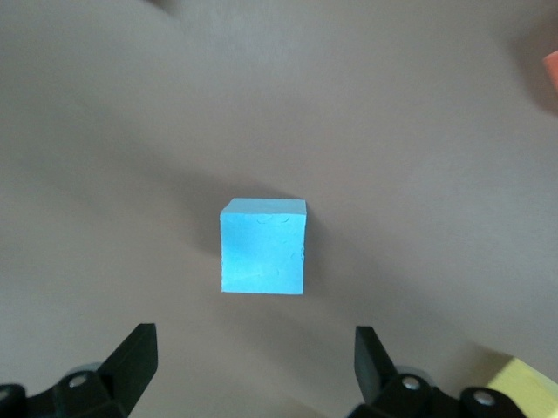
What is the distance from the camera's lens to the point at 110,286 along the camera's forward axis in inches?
12.41

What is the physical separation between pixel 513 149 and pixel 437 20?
0.388 feet

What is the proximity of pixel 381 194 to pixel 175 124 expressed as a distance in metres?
0.181

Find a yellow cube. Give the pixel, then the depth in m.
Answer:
(522, 382), 0.292 m

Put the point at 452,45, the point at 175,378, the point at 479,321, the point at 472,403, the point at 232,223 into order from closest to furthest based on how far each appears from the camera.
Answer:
the point at 472,403 < the point at 232,223 < the point at 452,45 < the point at 479,321 < the point at 175,378

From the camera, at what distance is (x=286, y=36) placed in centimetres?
25.9

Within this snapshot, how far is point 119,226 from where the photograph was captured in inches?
11.86

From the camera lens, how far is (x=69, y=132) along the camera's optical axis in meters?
0.285

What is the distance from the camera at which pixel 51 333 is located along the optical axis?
12.98 inches

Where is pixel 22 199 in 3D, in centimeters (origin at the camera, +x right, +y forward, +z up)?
(-23.3, 30.0, 0.9)

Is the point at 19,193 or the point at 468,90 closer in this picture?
the point at 468,90

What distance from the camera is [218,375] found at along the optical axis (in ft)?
1.086

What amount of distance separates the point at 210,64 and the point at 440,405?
0.262 metres

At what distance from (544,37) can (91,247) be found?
40.9 cm

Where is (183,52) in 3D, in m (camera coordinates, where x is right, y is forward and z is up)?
(-0.077, 0.265, 0.125)

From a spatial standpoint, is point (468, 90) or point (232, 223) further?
point (468, 90)

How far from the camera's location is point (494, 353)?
0.310 metres

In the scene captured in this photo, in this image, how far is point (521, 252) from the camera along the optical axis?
0.287 m
